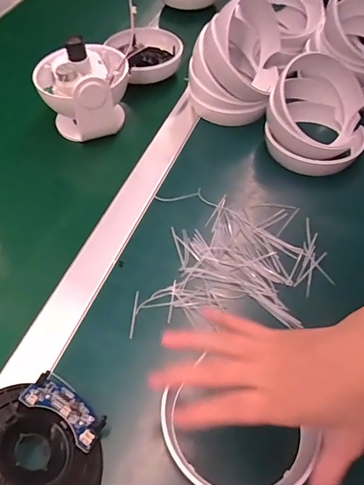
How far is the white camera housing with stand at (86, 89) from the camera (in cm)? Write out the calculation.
Edges: (80, 37), (80, 142)
Real span ≈ 13.3 cm
Apparent span = 142 − 37 = 105 px
Focal length ≈ 420 px
Depth = focal length × real span ÷ apparent span = 420 × 13.3 ÷ 105 = 53.2 cm
